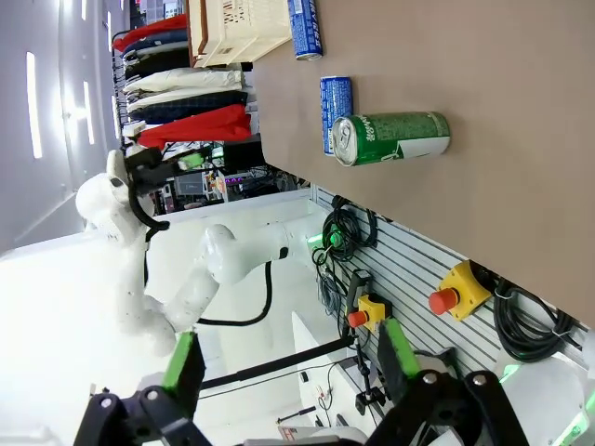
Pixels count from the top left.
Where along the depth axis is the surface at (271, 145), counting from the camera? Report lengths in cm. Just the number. 98.8
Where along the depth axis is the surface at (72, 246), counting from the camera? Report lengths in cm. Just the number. 165.8
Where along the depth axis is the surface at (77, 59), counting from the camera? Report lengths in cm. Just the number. 400.2
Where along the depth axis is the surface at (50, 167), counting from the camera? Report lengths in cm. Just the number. 294.3
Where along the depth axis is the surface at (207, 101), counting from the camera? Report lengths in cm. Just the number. 188.4
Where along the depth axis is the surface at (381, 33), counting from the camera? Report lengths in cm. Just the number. 40.8
